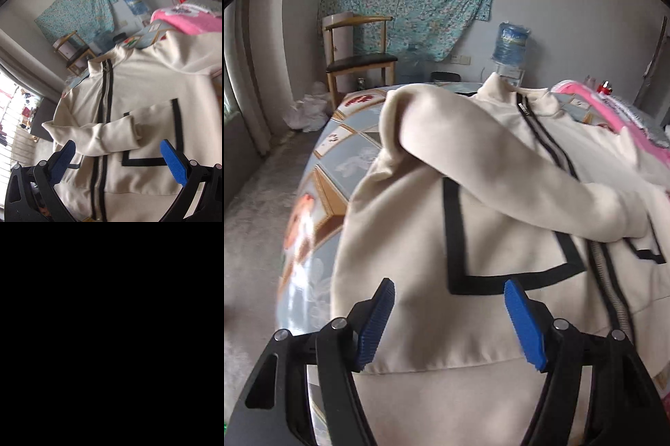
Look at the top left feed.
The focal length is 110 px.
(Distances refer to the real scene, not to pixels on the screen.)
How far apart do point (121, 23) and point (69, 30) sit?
2.965 ft

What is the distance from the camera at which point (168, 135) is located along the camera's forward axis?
6.55 inches

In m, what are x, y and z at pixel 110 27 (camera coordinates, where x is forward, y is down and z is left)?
(1.333, -1.381, 0.026)

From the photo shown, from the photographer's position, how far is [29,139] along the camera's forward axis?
174.8 cm

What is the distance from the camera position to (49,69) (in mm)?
1362

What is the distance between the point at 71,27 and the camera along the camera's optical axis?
1.29 meters

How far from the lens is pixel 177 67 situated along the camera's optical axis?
8.33 inches

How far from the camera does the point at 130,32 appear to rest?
1451 millimetres

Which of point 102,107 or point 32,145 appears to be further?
point 32,145

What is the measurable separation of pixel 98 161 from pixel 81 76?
1.425ft

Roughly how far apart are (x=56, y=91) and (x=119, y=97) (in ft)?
5.89

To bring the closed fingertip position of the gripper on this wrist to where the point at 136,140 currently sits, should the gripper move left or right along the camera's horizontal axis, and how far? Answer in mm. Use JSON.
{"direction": "right", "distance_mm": 38}

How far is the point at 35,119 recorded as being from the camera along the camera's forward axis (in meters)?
1.14

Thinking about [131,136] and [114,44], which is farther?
[114,44]

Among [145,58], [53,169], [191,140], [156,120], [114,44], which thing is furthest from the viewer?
[114,44]

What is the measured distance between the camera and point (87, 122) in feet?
1.03

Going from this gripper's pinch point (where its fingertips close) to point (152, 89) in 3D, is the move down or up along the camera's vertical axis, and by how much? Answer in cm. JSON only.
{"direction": "up", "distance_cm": 9.2}

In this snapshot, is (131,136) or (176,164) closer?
(176,164)

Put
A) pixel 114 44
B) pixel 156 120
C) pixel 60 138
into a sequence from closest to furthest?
1. pixel 156 120
2. pixel 60 138
3. pixel 114 44

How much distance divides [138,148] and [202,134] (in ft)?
0.41

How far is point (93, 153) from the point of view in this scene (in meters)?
0.21

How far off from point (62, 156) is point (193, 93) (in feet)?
0.80

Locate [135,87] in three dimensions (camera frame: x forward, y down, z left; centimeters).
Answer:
(26.9, -6.3, -6.4)

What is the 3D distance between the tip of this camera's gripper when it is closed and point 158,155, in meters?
0.09

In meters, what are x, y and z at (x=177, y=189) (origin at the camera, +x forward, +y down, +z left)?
(0.108, 0.128, -0.105)

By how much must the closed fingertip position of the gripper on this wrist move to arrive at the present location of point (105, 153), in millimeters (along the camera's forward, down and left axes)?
(80, 50, 21)

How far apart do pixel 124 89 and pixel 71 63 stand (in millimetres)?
1183
